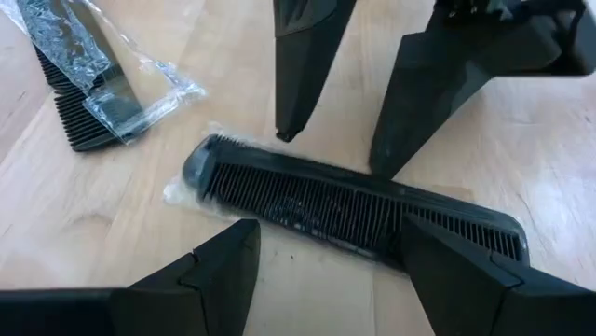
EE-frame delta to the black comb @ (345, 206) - right: 0.005 m, then up: 0.008 m, then back: 0.002 m
